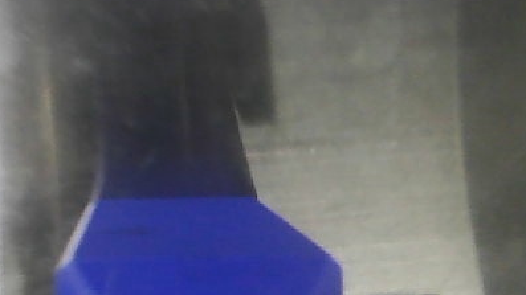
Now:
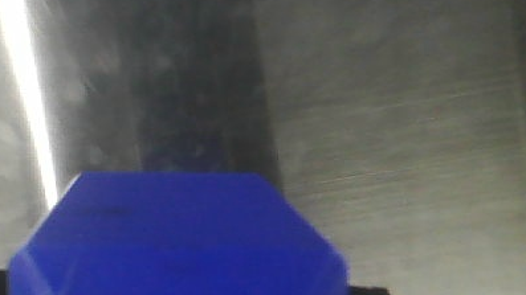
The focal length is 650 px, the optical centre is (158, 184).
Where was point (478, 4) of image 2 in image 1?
[521, 27]
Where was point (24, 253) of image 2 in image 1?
on the gripper
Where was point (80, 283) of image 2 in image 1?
on the gripper
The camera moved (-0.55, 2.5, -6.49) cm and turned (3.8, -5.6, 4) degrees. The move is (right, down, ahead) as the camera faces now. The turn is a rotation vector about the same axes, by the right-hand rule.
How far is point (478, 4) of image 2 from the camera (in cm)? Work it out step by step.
Match in image 1: (521, 27)
Lens distortion: small
With the camera's turn undone = (521, 27) rotated by (-3.8, 5.6, -4) degrees = (592, 36)
Disparity in x = 592 − 478 = 114 px
Pixels from centre = 592 − 158 = 434 px
Depth = (focal length × move right − pixels from centre × move ahead) / disparity = (650 × (-0.55) − 434 × (-6.49)) / 114 = (-357.5 − (-2816.66)) / 114 = 2459.16 / 114 = 21.6 cm
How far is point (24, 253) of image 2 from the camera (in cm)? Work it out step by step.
Match in image 1: it moves with the camera, so can't triangulate
Estimated depth ≈ 9.0 cm
